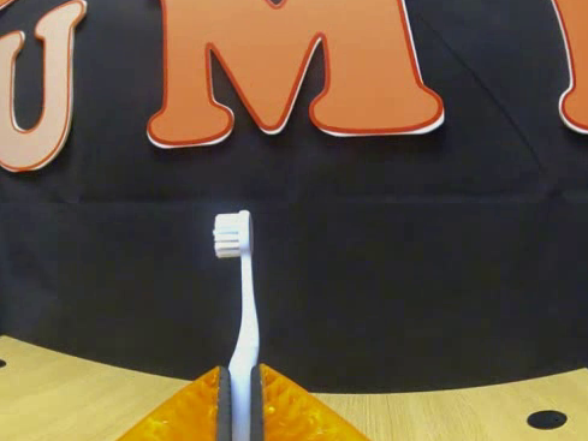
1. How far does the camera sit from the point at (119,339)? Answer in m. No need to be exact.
Looks like 0.52 m.
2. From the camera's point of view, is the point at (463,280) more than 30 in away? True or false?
False.
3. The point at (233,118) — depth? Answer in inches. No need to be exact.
Depth: 16 in.
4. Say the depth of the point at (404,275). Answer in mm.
421 mm, roughly.
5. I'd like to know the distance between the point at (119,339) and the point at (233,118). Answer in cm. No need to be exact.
Roughly 41 cm.
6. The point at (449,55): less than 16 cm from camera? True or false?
False.
